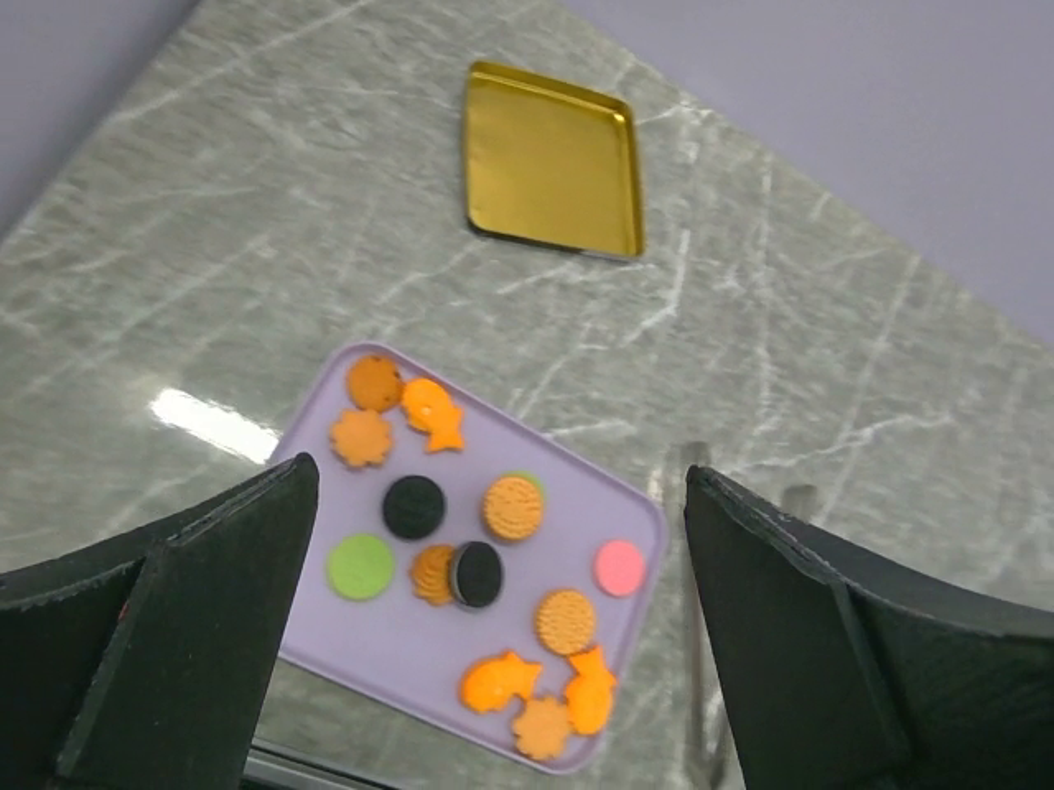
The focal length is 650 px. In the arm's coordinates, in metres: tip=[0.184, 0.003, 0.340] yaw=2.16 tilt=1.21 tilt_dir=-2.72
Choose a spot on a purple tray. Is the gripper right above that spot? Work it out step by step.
Purple tray: at (397, 649)
Spot straight below the gripper: (317, 549)
Offset right in the picture ≈ 0.060 m
Offset up in the picture ≈ -0.065 m
Picture right, in the arm's axes = (cos(yaw), sin(yaw)) = (cos(2.16), sin(2.16)) = (-0.556, 0.831)
Picture up, in the arm's axes = (-sin(yaw), cos(yaw)) = (-0.831, -0.556)
Move = offset right * picture right + offset up * picture up = 0.060 * (-0.556, 0.831) + (-0.065) * (-0.831, -0.556) = (0.021, 0.086) m
Target = tip + move = (0.184, 0.003) + (0.021, 0.086) = (0.205, 0.089) m
Length of the move = sqrt(0.021^2 + 0.086^2) = 0.089 m
Lined up (within 0.02 m)? 0.089 >= 0.02, so no
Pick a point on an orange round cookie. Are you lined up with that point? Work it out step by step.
Orange round cookie: at (514, 501)
Spot straight below the gripper: (317, 549)
Offset right in the picture ≈ 0.137 m
Offset up in the picture ≈ 0.041 m
Picture right, in the arm's axes = (cos(yaw), sin(yaw)) = (cos(2.16), sin(2.16)) = (-0.556, 0.831)
Picture up, in the arm's axes = (-sin(yaw), cos(yaw)) = (-0.831, -0.556)
Move = offset right * picture right + offset up * picture up = 0.137 * (-0.556, 0.831) + 0.041 * (-0.831, -0.556) = (-0.110, 0.091) m
Target = tip + move = (0.184, 0.003) + (-0.110, 0.091) = (0.074, 0.094) m
Length of the move = sqrt((-0.110)^2 + 0.091^2) = 0.143 m
Lined up (within 0.02 m)? 0.143 >= 0.02, so no
